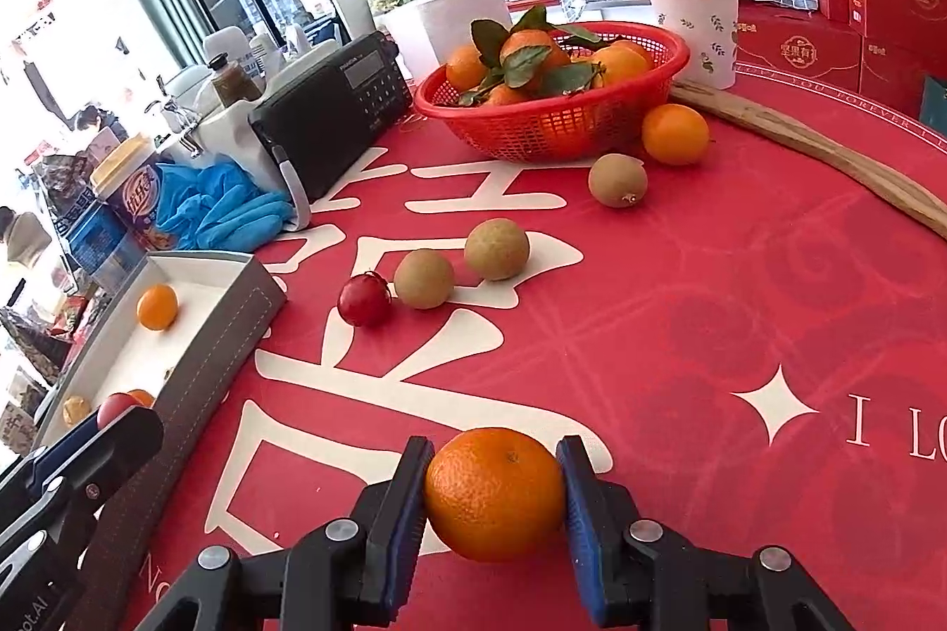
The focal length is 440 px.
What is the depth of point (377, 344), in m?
0.187
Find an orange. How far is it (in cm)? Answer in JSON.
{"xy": [492, 482], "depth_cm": 9.5}
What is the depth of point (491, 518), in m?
0.092
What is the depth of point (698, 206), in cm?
18.1
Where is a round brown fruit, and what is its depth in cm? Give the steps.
Position in the image: (426, 279)
Opposite edges: (412, 307), (436, 251)
Size in pixels = √((436 - 412)² + (307 - 251)²) = 61 px
Actual size ≈ 2.5 cm
Depth = focal length · actual size / size in pixels = 440 · 2.5 / 61 = 18.0 cm
